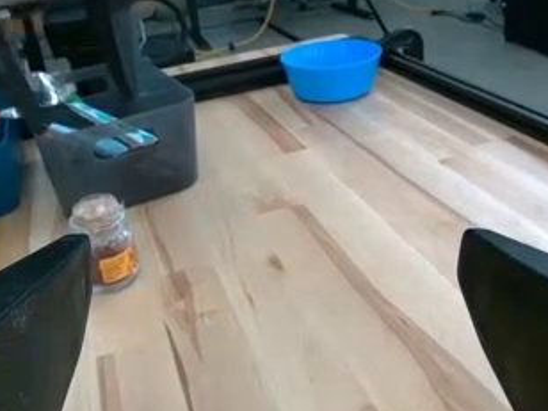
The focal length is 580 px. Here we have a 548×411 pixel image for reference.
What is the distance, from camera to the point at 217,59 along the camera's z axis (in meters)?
0.850

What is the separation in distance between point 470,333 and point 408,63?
0.468 meters

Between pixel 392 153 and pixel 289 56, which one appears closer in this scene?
pixel 392 153

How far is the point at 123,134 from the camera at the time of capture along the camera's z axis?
1.521 ft

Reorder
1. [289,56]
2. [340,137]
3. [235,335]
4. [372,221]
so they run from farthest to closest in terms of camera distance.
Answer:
[289,56]
[340,137]
[372,221]
[235,335]

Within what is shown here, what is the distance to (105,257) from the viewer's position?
0.381m

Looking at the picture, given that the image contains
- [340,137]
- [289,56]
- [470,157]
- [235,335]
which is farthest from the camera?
[289,56]

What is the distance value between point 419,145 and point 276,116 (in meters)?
0.174

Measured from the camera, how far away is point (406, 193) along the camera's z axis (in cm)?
47.9

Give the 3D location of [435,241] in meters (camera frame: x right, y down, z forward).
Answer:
(0.112, 0.024, 0.416)

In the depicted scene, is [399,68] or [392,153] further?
[399,68]

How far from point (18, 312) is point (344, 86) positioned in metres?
0.614

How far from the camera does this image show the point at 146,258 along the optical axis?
1.401 feet

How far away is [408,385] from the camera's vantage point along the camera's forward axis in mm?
308

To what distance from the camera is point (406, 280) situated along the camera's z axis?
38.1cm

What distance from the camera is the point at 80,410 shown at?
308mm

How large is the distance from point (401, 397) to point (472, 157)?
0.928ft

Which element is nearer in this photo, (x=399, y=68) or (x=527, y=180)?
(x=527, y=180)

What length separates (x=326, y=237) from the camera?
16.99 inches

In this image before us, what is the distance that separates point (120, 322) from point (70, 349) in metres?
0.285

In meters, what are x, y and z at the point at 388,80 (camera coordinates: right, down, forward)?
(0.141, -0.155, 0.722)

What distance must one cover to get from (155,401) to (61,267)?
0.790 feet

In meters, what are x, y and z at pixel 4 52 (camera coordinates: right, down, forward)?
(-0.150, -0.085, 0.308)
